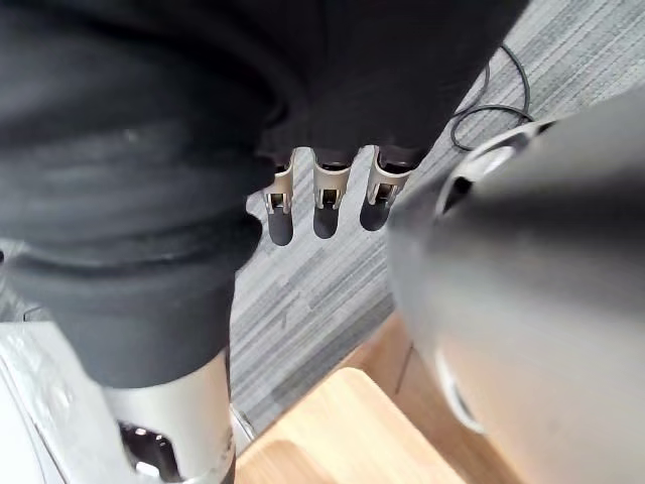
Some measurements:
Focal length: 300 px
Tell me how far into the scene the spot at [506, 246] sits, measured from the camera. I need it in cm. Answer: 8.2 cm
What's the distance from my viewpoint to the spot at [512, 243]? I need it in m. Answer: 0.081 m
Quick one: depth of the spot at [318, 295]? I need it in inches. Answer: 26.1 in
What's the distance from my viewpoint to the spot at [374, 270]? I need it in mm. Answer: 609 mm
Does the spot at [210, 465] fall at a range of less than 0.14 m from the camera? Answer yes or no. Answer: Yes
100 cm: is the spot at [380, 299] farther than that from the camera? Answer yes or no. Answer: No
